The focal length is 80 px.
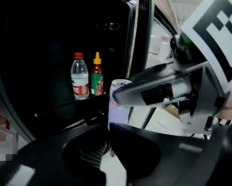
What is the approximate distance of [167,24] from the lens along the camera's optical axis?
0.225m

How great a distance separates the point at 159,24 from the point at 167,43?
160 millimetres

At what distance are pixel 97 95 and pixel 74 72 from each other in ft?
0.448

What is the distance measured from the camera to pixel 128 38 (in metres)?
0.209

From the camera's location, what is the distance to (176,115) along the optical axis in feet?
3.904

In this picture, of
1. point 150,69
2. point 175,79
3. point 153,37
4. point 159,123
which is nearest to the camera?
point 175,79

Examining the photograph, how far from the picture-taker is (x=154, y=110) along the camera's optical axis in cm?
61.0

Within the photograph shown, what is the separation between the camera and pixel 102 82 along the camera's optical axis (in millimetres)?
311

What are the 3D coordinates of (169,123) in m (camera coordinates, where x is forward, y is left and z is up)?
(1.056, -0.820, -0.479)

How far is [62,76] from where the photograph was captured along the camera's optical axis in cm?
37.9

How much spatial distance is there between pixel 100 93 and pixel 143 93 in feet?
0.821

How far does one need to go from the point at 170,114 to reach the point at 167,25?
1.416 metres

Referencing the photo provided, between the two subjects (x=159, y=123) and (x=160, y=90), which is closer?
(x=160, y=90)

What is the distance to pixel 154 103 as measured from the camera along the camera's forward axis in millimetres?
93

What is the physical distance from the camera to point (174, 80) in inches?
2.73

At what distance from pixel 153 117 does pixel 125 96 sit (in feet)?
4.042

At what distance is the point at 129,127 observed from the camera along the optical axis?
88 mm

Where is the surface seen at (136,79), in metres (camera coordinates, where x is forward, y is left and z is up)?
(0.160, -0.044, 0.029)

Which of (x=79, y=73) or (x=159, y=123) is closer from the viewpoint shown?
(x=79, y=73)

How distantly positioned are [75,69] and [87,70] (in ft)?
0.154

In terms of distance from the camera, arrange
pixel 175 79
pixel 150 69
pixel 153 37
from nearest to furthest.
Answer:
pixel 175 79, pixel 150 69, pixel 153 37

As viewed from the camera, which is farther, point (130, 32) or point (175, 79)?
point (130, 32)

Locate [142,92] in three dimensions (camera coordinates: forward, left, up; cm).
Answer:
(9.5, -3.3, 0.0)
